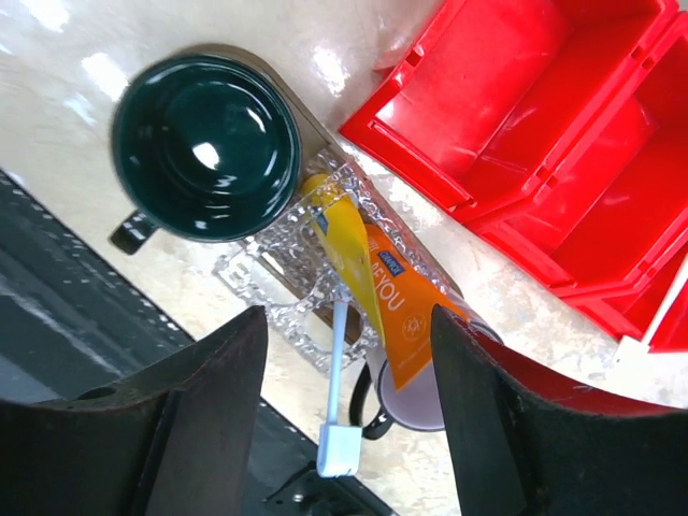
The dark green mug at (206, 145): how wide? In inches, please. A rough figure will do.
3 inches
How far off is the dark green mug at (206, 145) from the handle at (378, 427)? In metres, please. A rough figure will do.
0.22 metres
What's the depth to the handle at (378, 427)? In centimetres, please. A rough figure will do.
30 centimetres
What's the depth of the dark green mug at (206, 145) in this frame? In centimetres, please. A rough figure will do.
27 centimetres
